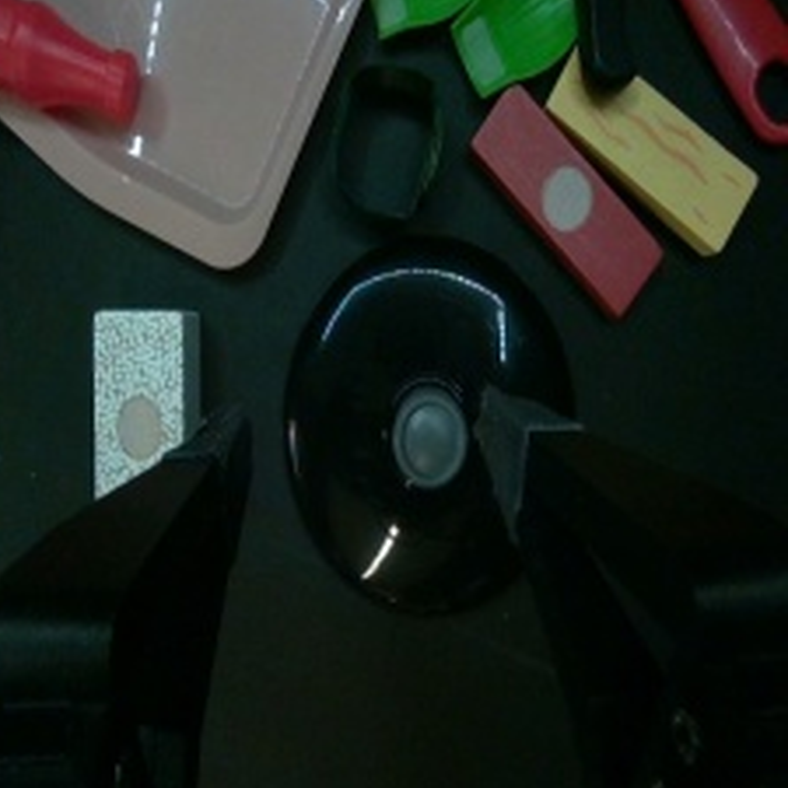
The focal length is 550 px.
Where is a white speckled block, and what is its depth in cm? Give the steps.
Location: (145, 362)
Edge pixels: (96, 404), (197, 404)
Span in the image = 197 - 96 = 101 px
Physical span ≈ 3.9 cm
Depth = focal length · physical span / span in the image = 550 · 3.9 / 101 = 21.2 cm
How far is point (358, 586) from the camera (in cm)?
21.7
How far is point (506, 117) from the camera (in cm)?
20.4
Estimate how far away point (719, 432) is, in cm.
20.7
